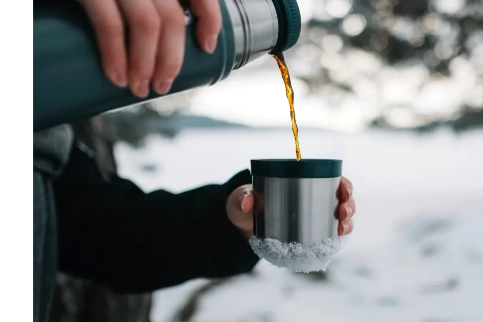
**In the real world which is larger: the clump of snow at (x=296, y=253) or the coffee stream at (x=289, y=97)? Return JSON.**
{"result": "coffee stream"}

**real length of the thermos cup lid at (x=296, y=168)? Report lengths in m. Return JSON.**
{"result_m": 0.076}

**narrower than 0.1m, the stainless steel mug at (x=296, y=199)? Return JSON.**
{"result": true}

**What would you say the width of the coffee stream at (x=289, y=97) is? Report lengths in m. Return JSON.**
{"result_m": 0.007}

**Please identify which of the stainless steel mug at (x=296, y=199) and the coffee stream at (x=289, y=97) is nearest the camera. Return JSON.**
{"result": "stainless steel mug"}

